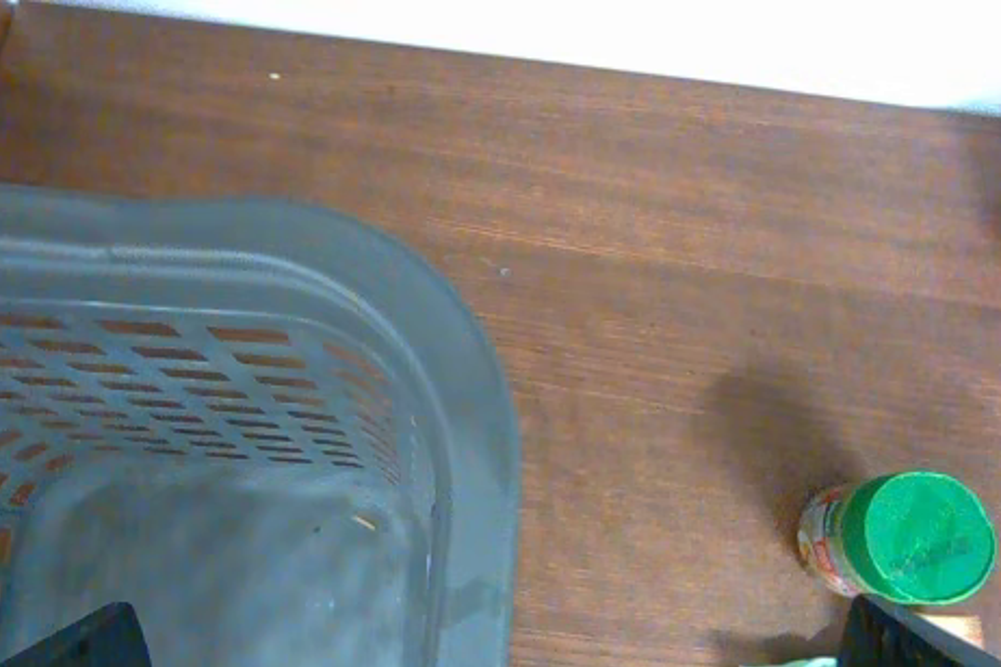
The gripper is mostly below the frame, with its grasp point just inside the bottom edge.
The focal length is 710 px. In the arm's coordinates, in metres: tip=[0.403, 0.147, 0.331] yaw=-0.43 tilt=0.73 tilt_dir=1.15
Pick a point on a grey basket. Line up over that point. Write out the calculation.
Grey basket: pixel (451, 371)
Where the gripper would land: (495, 619)
Error right in the image ≈ -0.011 m
Error up in the image ≈ 0.058 m
Image right, in the arm's axes = (cos(yaw), sin(yaw)) = (cos(-0.43), sin(-0.43)) = (0.909, -0.417)
Image up, in the arm's axes = (-sin(yaw), cos(yaw)) = (0.417, 0.909)
Move = error right × image right + error up × image up = -0.011 × (0.909, -0.417) + 0.058 × (0.417, 0.909) = (0.014, 0.057) m
Target = tip + move = (0.403, 0.147) + (0.014, 0.057) = (0.417, 0.204) m
Length of the move = √(0.014² + 0.057²) = 0.059 m
Already lined up (within 0.02 m)? 0.059 ≥ 0.02, so no
